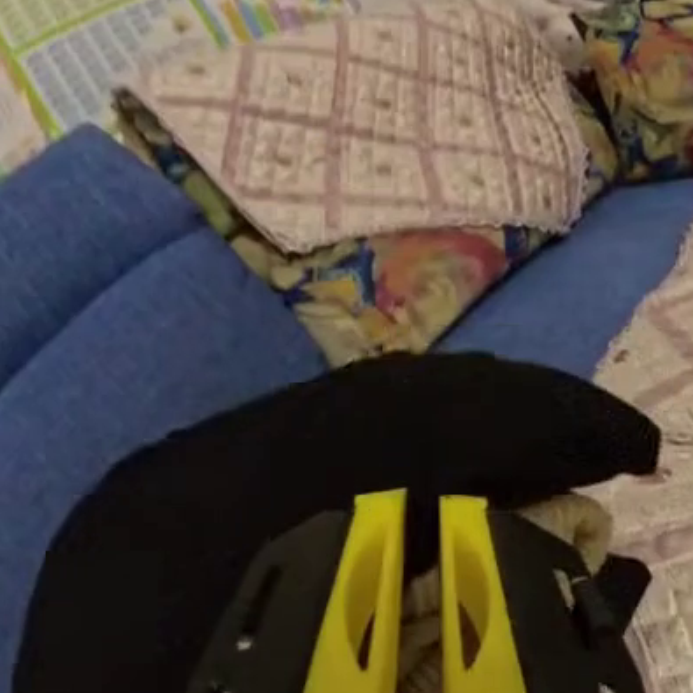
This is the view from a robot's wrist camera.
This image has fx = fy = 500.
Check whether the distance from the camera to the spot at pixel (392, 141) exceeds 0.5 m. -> yes
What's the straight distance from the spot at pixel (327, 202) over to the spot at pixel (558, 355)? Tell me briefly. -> distance from the spot at pixel (327, 202) to the spot at pixel (558, 355) is roughly 0.534 m
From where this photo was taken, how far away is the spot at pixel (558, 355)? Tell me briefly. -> In this image, the depth of the spot at pixel (558, 355) is roughly 0.741 m.
